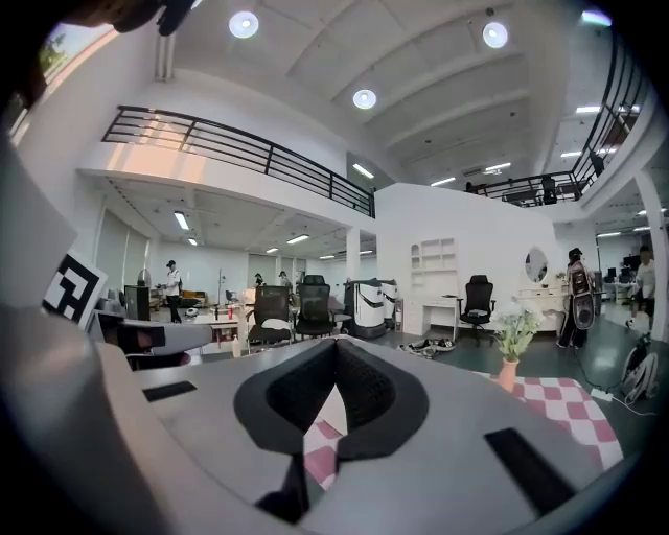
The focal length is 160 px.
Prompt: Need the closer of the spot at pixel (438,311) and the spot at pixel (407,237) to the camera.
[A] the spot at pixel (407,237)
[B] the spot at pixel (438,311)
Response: B

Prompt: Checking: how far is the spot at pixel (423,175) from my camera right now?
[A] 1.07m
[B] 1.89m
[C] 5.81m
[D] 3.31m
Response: C

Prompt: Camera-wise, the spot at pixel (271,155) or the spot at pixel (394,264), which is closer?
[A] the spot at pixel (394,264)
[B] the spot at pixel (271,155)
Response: B

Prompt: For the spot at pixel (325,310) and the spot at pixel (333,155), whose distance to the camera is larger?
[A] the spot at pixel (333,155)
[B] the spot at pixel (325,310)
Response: A

